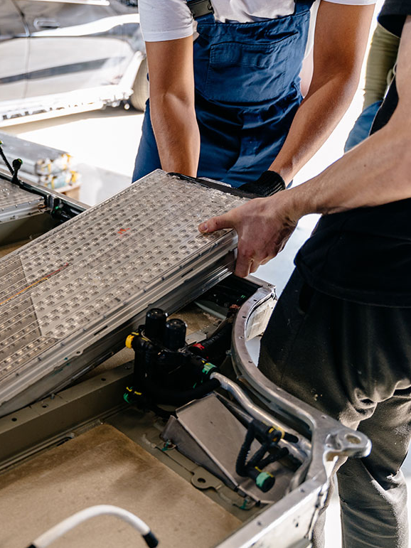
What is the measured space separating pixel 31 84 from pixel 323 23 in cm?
327

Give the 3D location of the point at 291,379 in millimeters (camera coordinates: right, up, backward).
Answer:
(174, -212, -1072)

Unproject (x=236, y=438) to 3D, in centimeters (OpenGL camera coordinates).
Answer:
(5, -26, -84)

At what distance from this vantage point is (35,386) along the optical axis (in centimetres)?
88

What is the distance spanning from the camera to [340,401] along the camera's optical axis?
3.40 feet

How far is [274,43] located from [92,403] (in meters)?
1.22

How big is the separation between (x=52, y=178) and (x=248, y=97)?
1.79m

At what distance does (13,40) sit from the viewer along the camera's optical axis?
3.94m

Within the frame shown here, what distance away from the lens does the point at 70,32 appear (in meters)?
4.26

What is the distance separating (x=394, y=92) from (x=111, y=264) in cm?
62

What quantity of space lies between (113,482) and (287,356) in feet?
1.40

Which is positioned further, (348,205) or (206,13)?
(206,13)

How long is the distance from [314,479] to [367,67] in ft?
7.58

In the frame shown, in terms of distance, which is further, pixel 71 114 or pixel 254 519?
pixel 71 114

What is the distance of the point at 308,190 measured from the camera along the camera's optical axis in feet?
3.21

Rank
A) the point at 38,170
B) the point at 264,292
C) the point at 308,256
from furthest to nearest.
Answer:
the point at 38,170 > the point at 264,292 > the point at 308,256

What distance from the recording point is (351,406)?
1.04 meters

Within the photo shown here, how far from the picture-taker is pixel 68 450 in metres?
0.87

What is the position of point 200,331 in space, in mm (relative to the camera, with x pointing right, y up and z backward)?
(-11, -131, -1206)

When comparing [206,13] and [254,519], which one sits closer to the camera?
[254,519]

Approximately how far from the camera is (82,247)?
117 centimetres

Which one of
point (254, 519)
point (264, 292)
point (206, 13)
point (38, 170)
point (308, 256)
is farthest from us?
point (38, 170)

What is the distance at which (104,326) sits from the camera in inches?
37.3
